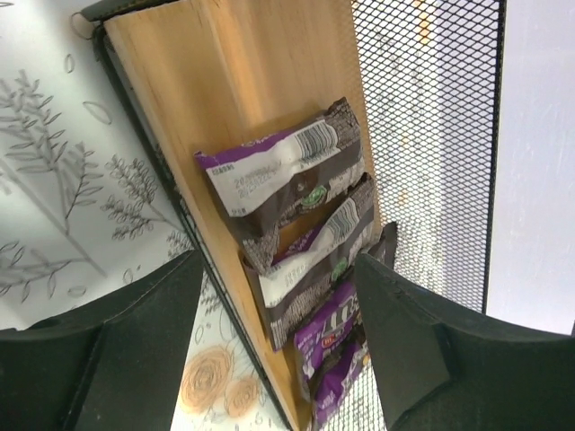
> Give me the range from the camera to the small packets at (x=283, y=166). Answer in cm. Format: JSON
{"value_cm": 16.1}
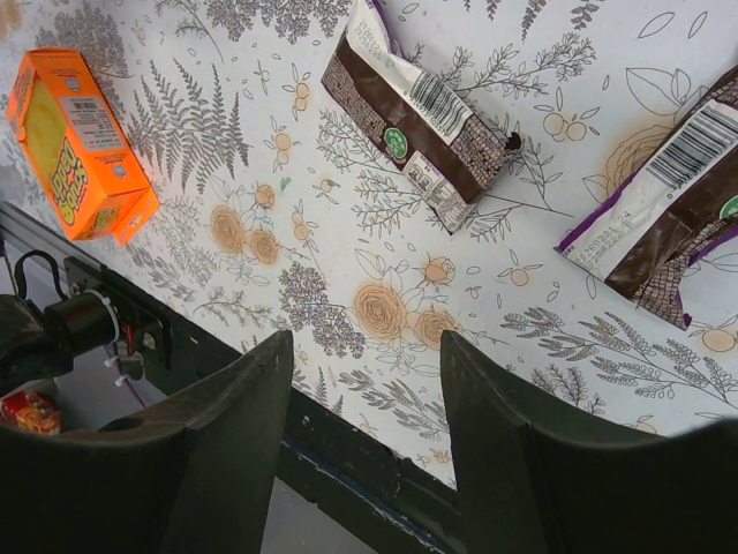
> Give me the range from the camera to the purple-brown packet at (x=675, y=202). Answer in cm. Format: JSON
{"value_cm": 16.9}
